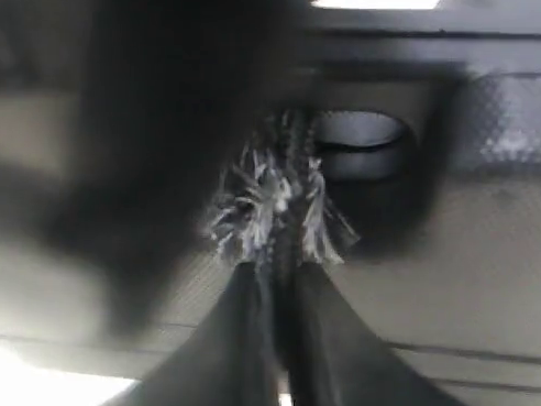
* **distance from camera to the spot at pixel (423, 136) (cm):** 12.1
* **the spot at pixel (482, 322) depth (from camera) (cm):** 16.3
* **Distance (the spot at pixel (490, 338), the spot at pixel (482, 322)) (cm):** 1.3
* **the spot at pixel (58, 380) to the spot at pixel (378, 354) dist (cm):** 27.2
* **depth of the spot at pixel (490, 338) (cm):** 17.2
